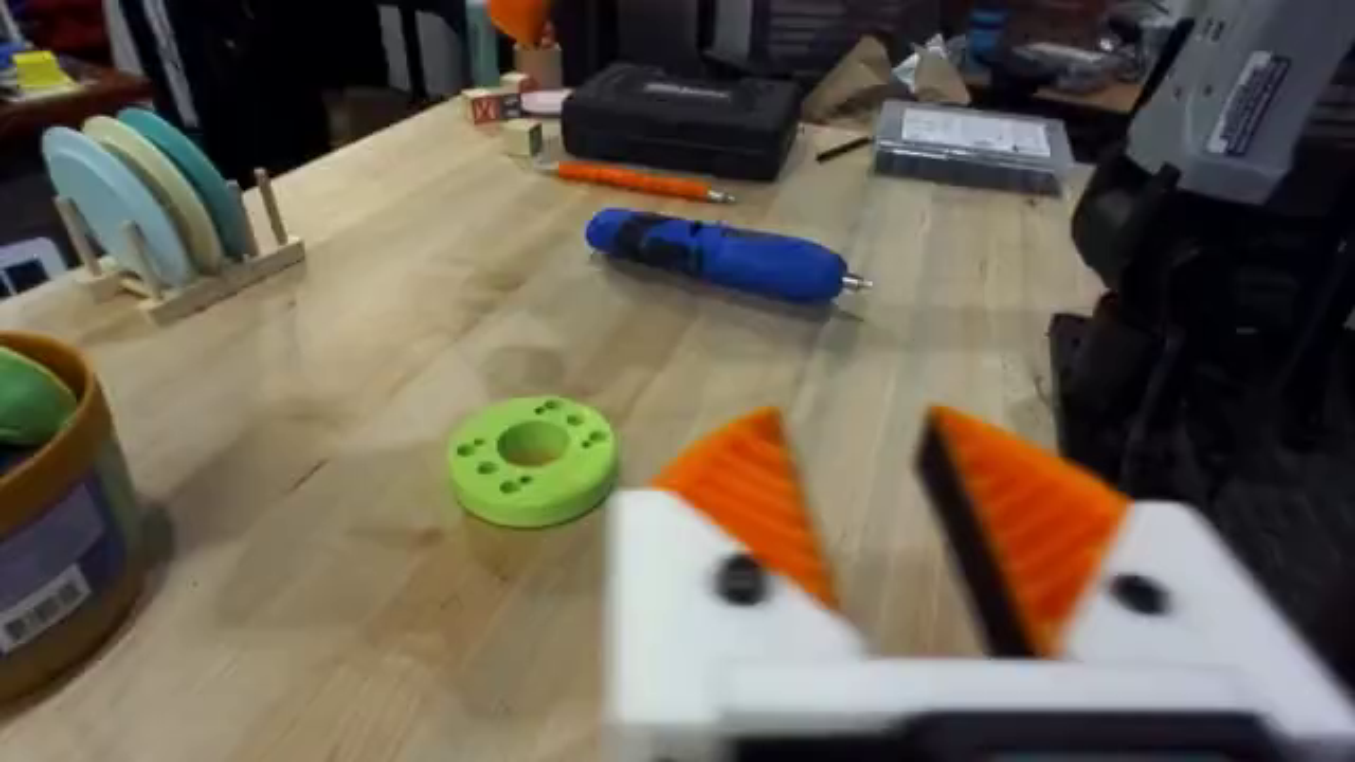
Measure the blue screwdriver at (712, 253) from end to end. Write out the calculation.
Real size: about 22.3 cm
Opposite edges: (587, 228), (871, 285)
Size in the image = sqrt((871 - 587)^2 + (285 - 228)^2) = 290 px
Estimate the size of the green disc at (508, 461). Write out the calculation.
Real size: about 8.5 cm
Opposite edges: (449, 461), (617, 461)
Size in the image = 617 - 449 = 168 px
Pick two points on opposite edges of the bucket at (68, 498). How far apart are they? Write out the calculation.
Real size: about 12.9 cm
Opposite edges: (71, 350), (71, 669)
Size in the image = 669 - 350 = 319 px
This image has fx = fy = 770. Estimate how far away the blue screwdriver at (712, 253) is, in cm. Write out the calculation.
Distance = focal length * real size / size in the image = 770 * 22.3 / 290 = 59.2 cm
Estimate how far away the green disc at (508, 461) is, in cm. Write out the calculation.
Distance = focal length * real size / size in the image = 770 * 8.5 / 168 = 39.0 cm
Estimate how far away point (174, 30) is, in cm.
181.6
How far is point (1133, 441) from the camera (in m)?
0.415
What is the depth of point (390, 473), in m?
0.410
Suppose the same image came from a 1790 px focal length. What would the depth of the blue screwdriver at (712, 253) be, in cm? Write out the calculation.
Distance = focal length * real size / size in the image = 1790 * 22.3 / 290 = 137.6 cm
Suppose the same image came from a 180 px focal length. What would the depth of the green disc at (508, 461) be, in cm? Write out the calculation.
Distance = focal length * real size / size in the image = 180 * 8.5 / 168 = 9.1 cm
